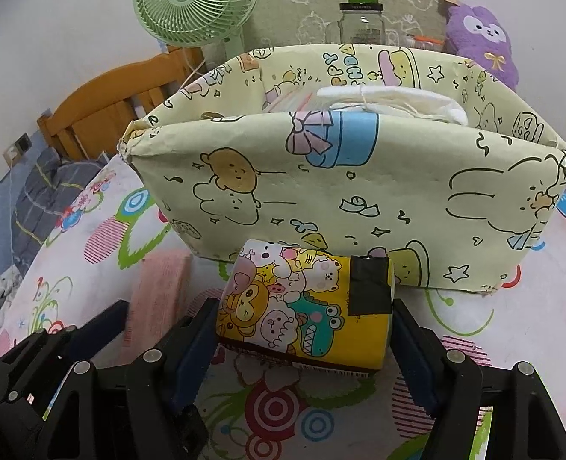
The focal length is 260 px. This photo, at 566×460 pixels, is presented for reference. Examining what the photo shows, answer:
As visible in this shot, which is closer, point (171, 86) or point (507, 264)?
point (507, 264)

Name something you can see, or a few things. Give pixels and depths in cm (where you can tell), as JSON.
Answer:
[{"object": "purple plush", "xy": [484, 40]}, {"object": "pale yellow cartoon-print storage box", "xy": [349, 185], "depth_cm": 8.8}, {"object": "yellow cartoon tissue pack", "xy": [302, 309], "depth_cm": 10.0}]

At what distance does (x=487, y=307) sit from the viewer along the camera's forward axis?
11.0cm

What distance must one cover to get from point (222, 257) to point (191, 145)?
0.081m

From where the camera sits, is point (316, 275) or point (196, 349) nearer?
point (196, 349)

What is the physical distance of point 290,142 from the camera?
0.079 metres

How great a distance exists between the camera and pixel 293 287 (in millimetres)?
109

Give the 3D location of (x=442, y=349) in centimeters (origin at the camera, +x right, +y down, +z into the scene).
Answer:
(5.3, 4.0, 7.0)

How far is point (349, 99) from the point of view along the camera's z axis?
0.127 m

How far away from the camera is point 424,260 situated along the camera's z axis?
10.6 centimetres

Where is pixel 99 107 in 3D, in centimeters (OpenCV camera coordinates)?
(-61.3, -40.0, 64.5)

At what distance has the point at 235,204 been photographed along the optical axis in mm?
109

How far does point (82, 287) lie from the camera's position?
0.577ft

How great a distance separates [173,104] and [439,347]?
0.552 feet

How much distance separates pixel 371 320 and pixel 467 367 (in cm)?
4.1

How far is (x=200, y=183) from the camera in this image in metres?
0.104

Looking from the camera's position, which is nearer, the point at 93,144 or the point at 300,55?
the point at 300,55

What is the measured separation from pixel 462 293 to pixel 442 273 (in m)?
0.031
